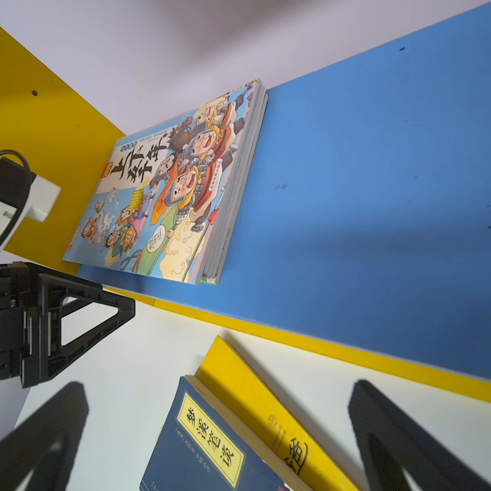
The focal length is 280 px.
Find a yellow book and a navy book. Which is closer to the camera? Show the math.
Yellow book: at (228, 377), depth ≈ 31.7 cm
Navy book: at (204, 457), depth ≈ 28.4 cm
Depths: 28.4 < 31.7
Closer to the camera: navy book
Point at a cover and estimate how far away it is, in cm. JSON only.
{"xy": [147, 226], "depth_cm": 25.3}
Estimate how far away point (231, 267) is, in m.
0.203
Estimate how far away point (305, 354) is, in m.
0.288
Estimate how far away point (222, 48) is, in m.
0.449
